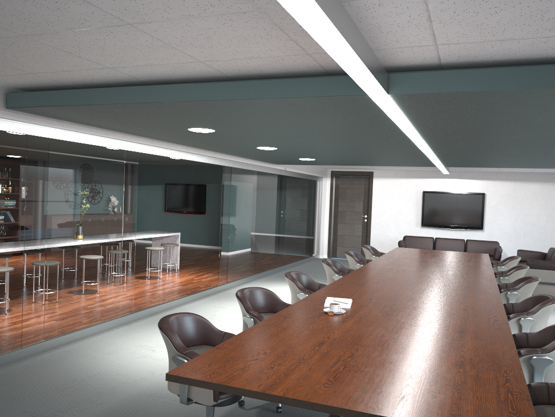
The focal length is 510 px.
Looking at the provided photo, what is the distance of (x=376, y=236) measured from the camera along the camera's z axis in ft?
39.4

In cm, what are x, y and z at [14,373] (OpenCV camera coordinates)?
(-203, 128, 388)

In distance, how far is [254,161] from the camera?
8.28 metres

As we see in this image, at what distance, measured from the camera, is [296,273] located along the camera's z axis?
4700 mm

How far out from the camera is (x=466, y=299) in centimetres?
396

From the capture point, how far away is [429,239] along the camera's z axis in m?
10.8

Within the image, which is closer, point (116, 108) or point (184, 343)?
point (184, 343)

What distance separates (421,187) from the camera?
11.6 meters

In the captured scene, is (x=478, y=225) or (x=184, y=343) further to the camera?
(x=478, y=225)

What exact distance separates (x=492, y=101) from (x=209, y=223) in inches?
441

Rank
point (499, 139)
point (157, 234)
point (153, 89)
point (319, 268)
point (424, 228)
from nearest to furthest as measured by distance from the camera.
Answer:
point (153, 89)
point (499, 139)
point (157, 234)
point (319, 268)
point (424, 228)

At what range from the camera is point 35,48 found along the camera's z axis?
2.73 meters

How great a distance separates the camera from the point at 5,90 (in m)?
3.87

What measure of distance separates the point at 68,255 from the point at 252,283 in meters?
4.15

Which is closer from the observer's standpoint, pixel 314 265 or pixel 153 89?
pixel 153 89

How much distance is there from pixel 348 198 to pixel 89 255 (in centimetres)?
821

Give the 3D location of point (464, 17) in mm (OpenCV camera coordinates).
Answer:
(753, -765, 2048)

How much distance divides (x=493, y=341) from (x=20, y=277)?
3.60 m

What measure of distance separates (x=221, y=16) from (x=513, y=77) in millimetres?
1501

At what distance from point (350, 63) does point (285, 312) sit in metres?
1.72

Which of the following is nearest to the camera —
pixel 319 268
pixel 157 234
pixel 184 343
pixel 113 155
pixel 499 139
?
pixel 184 343

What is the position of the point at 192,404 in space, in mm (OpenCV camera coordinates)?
(-583, 1344, 3458)

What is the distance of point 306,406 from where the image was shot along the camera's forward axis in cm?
184
